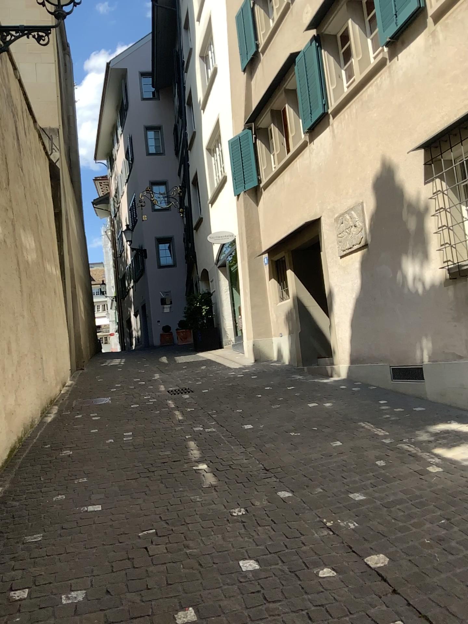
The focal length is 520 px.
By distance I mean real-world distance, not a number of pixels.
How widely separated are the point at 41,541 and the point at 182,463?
1474mm

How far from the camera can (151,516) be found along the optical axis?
336cm

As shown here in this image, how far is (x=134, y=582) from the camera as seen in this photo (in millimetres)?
2611

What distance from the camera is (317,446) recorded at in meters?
4.64

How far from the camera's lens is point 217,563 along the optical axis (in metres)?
2.76

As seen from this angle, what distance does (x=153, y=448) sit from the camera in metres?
4.82

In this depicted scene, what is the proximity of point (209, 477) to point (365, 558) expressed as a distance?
61.6 inches

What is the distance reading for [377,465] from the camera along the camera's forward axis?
13.3ft

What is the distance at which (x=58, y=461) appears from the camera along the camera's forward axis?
456 centimetres

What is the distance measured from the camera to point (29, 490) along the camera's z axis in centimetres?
392

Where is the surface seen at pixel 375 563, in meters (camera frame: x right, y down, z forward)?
(0.72, 1.31, 2.69)

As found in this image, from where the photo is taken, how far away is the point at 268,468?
13.7 ft

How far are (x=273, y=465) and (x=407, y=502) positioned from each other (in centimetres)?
118

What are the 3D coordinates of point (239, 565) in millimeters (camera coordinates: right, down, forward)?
(21, 1335, 2721)

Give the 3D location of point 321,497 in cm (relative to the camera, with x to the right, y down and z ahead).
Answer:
(59, 128, 355)
